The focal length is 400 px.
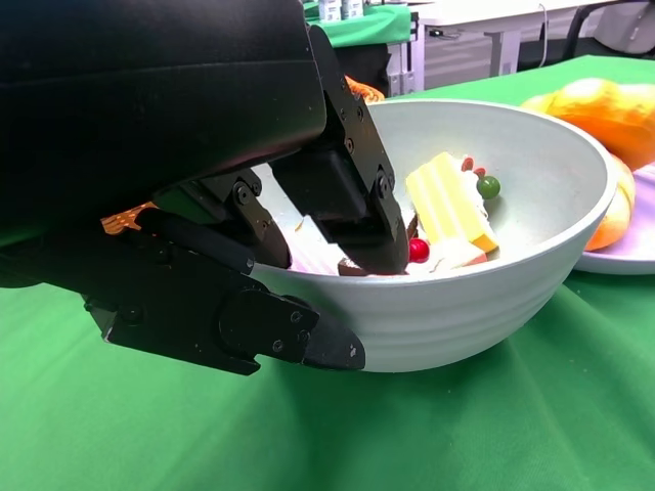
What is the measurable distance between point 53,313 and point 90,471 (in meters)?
0.143

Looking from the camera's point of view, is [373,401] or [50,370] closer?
[373,401]

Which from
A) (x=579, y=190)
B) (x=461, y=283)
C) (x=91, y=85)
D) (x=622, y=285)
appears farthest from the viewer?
(x=622, y=285)

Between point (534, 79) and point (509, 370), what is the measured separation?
0.580m

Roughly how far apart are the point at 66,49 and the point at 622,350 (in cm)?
24.4

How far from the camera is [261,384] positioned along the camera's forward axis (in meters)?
0.213

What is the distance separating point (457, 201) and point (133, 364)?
0.716ft

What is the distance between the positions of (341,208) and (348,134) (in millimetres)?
23

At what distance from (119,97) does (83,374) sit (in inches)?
9.23

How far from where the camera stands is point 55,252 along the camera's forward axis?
6.7 centimetres

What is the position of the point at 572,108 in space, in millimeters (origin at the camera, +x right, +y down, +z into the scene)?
(164, -95, 274)

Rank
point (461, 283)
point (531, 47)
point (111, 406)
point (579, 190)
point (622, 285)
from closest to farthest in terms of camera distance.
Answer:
point (461, 283) < point (579, 190) < point (111, 406) < point (622, 285) < point (531, 47)

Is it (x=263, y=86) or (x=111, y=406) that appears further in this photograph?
(x=111, y=406)

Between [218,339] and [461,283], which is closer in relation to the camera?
[218,339]

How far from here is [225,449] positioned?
18.5cm

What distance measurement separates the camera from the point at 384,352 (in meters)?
0.150

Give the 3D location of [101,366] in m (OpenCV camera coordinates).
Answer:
(-0.139, 0.072, 0.237)

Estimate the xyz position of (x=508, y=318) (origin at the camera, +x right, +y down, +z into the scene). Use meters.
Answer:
(0.064, 0.027, 0.147)

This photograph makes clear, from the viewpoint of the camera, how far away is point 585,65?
65.3 cm

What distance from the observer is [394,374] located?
20.7 cm

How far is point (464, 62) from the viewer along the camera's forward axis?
372.6 cm

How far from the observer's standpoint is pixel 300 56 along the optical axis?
0.264 ft

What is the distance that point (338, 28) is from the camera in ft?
3.004
